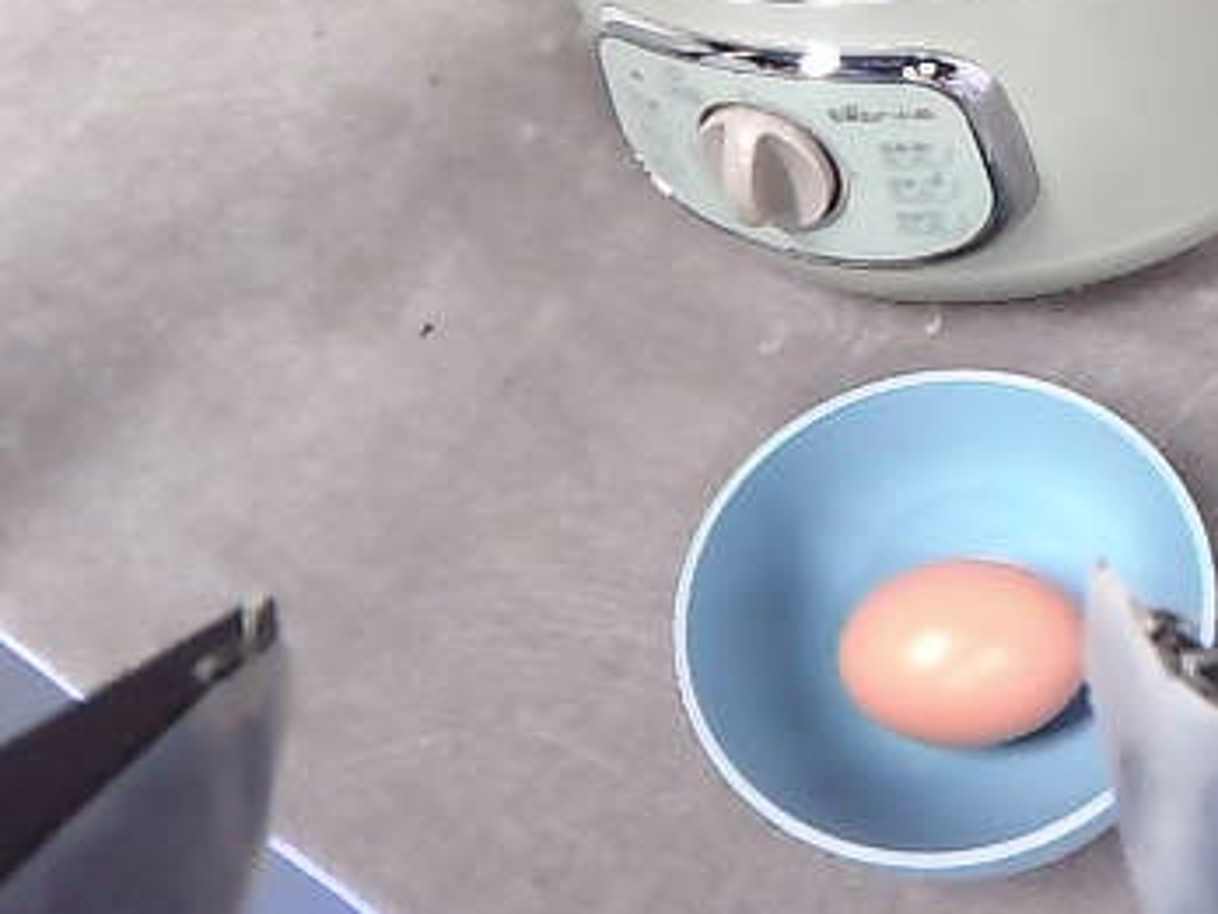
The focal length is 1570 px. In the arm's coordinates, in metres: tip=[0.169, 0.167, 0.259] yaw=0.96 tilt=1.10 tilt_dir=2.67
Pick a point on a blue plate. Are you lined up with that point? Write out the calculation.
Blue plate: at (778, 555)
Spot straight below the gripper: below the picture
Gap right in the picture ≈ -0.038 m
Gap up in the picture ≈ 0.148 m
Picture right, in the arm's axes = (cos(yaw), sin(yaw)) = (cos(0.96), sin(0.96)) = (0.574, 0.819)
Picture up, in the arm's axes = (-sin(yaw), cos(yaw)) = (-0.819, 0.574)
Move = gap right × picture right + gap up × picture up = -0.038 × (0.574, 0.819) + 0.148 × (-0.819, 0.574) = (-0.143, 0.054) m
Goal = tip + move = (0.169, 0.167) + (-0.143, 0.054) = (0.026, 0.221) m
Distance to move = √((-0.143)² + 0.054²) = 0.153 m
Lined up (within 0.02 m)? 0.153 ≥ 0.02, so no
